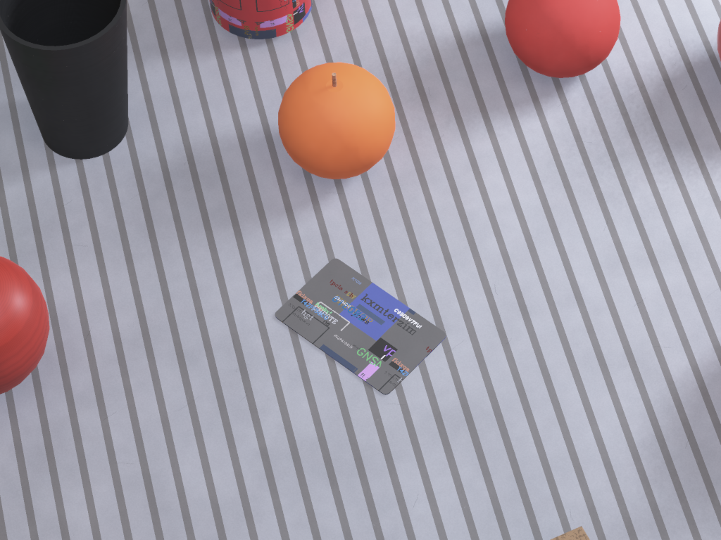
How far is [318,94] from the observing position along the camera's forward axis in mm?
1365

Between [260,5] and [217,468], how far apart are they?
310 mm

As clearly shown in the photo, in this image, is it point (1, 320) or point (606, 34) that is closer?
point (1, 320)

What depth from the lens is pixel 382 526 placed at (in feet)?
4.158

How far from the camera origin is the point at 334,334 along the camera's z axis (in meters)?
1.341

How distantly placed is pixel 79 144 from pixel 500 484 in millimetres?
336

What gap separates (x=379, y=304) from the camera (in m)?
1.352

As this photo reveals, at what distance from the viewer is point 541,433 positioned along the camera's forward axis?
1.299 m

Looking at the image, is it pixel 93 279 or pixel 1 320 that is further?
pixel 93 279

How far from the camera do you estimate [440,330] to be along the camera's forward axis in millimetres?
1340

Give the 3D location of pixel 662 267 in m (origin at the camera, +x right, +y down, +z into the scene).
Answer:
(0.175, -0.001, 1.362)

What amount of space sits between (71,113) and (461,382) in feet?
0.919

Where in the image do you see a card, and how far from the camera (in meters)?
(360, 325), 1.344 meters

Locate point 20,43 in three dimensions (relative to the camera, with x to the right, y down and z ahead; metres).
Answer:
(-0.192, -0.128, 1.329)

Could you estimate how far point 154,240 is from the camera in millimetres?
1385

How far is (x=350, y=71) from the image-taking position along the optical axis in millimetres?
1376

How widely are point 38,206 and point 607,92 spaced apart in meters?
0.353
